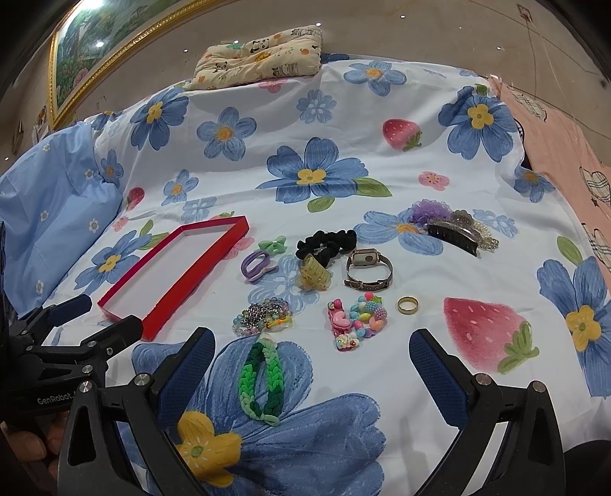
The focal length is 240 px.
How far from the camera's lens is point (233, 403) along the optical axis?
166mm

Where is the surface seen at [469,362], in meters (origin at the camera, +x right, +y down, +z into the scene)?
(0.143, 0.090, 0.162)

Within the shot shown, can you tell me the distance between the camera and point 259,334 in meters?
0.230

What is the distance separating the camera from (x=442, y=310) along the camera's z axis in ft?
0.702

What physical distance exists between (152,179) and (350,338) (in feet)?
2.714

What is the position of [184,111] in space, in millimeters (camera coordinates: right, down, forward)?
(-389, -466, 539)

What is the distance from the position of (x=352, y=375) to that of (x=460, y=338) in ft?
0.356

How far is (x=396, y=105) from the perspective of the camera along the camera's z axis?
0.525 meters

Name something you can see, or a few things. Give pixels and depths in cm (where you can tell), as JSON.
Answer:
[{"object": "knobbly candy-coloured clip", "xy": [355, 324], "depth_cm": 22.5}, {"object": "flowered sheet", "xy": [344, 126], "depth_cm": 57.4}, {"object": "black scrunchie", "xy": [325, 244], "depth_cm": 34.7}, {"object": "watch", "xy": [369, 269], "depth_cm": 29.7}, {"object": "smooth gold ring", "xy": [408, 304]}]

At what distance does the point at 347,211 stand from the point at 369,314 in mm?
254

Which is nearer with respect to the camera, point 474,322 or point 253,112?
point 474,322

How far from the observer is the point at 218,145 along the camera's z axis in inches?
23.46

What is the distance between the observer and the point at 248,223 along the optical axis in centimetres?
46.6

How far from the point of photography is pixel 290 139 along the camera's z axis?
0.599 m

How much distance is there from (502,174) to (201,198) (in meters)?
0.825

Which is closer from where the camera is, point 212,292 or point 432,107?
point 212,292

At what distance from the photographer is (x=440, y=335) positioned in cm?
19.1

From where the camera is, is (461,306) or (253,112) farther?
(253,112)
